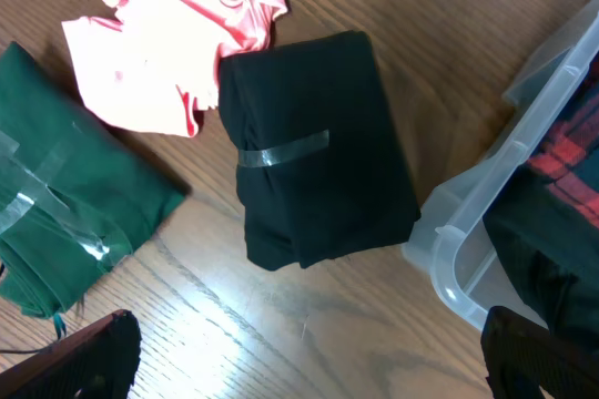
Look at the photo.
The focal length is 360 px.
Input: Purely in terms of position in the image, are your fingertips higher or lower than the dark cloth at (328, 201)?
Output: Lower
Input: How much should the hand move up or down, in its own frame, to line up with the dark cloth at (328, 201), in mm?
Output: Down 46 mm
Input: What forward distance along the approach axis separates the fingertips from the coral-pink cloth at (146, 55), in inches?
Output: 9.3 in
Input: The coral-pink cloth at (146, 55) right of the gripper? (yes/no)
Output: No
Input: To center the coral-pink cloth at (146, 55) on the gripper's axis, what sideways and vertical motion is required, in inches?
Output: Left 4.9 in; up 2.0 in
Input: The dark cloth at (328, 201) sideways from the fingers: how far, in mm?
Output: Right 19 mm
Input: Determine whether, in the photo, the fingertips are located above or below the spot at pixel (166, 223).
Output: Below
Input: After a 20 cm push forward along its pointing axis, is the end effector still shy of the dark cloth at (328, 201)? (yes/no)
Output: No
